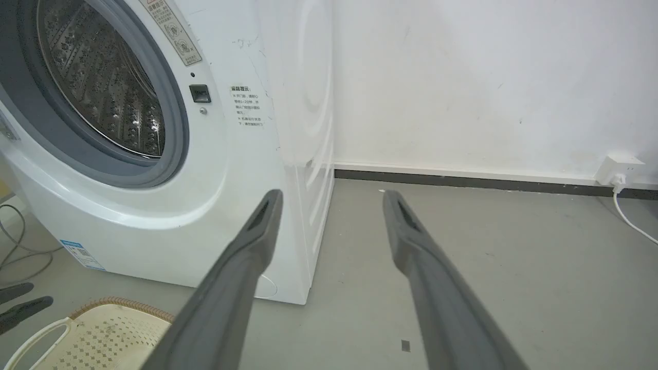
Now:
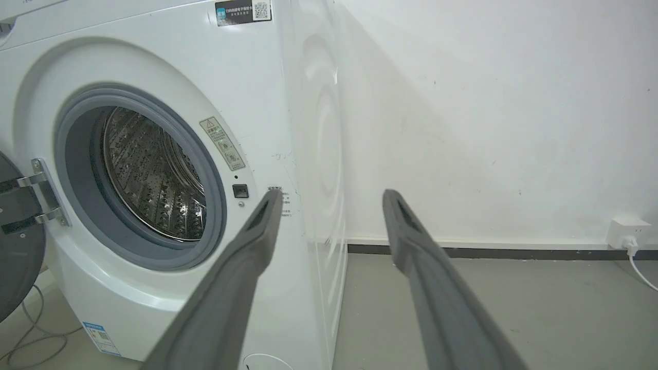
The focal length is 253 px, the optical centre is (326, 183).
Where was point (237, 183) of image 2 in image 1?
[195, 83]
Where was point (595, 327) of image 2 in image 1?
[567, 256]
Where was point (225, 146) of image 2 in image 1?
[173, 30]
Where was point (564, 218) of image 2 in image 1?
[559, 151]
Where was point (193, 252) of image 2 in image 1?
[157, 167]
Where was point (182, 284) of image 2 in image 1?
[153, 203]
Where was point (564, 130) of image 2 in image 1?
[584, 52]
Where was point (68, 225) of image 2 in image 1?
[15, 138]
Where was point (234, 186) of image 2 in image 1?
[192, 87]
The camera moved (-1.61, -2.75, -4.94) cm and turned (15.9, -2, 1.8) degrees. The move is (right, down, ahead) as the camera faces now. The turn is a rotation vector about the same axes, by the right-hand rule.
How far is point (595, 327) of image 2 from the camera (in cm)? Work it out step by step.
In image 1: (567, 256)
Lens distortion: too large to triangulate
Depth by eye: about 59.3 cm
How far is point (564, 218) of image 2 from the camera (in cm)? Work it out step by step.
In image 1: (559, 151)
Lens distortion: too large to triangulate
Depth by eye: about 78.2 cm
